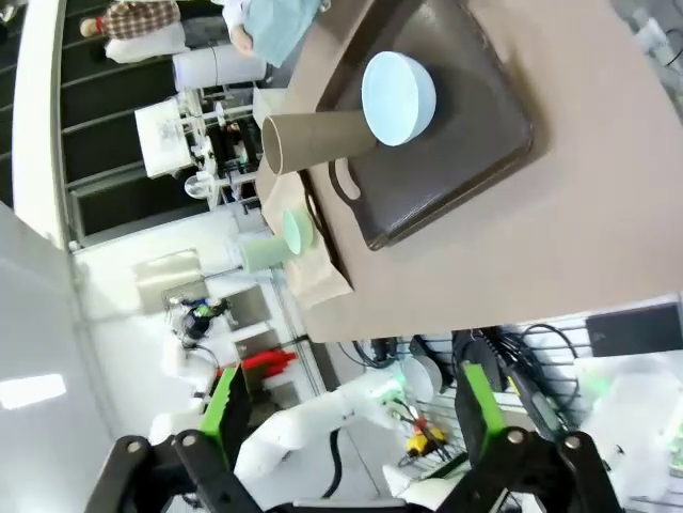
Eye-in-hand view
| camera depth of the matless tray at x=475, y=133 (m) | 0.399 |
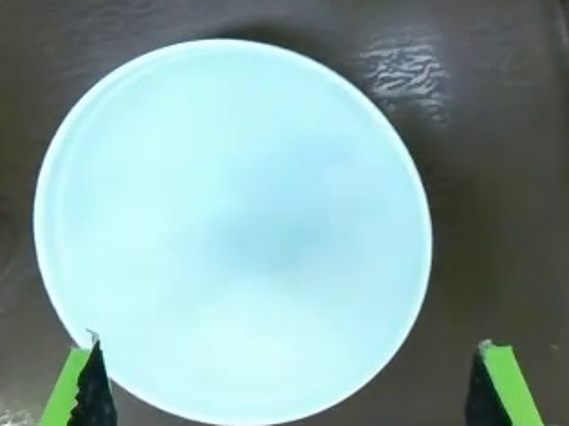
| camera depth of the bowl at x=233, y=233 (m) | 0.179 |
